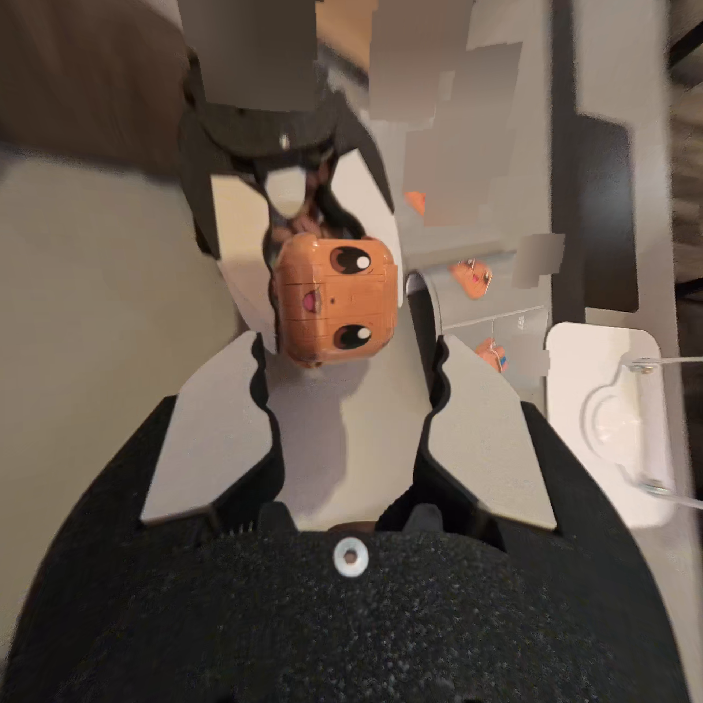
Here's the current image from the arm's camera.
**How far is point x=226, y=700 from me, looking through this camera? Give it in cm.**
roughly 3.7 cm

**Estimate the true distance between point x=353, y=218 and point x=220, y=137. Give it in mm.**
roughly 75 mm

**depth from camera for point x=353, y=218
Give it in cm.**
roughly 16.9 cm

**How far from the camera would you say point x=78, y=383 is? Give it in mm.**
roughly 239 mm

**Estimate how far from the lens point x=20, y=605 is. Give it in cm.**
roughly 21.7 cm

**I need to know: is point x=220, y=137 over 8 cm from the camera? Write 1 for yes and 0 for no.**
1

